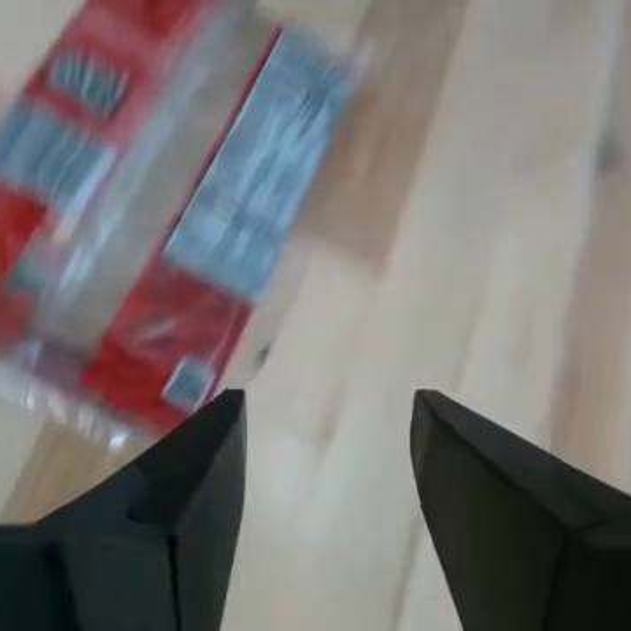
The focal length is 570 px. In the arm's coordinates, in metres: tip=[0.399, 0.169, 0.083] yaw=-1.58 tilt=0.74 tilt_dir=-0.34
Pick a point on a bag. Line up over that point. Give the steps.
Bag: at (130, 230)
Where the gripper would land: (235, 456)
Offset right in the image ≈ -0.041 m
Offset up in the image ≈ 0.068 m
Image right, in the arm's axes = (cos(yaw), sin(yaw)) = (cos(-1.58), sin(-1.58)) = (-0.009, -1.000)
Image up, in the arm's axes = (-sin(yaw), cos(yaw)) = (1.000, -0.009)
Move = offset right · image right + offset up · image up = -0.041 · (-0.009, -1.000) + 0.068 · (1.000, -0.009) = (0.068, 0.040) m
Goal = tip + move = (0.399, 0.169) + (0.068, 0.040) = (0.467, 0.209) m
Distance to move = √(0.068² + 0.040²) = 0.079 m
Lined up already (within 0.02 m)? 0.079 ≥ 0.02, so no
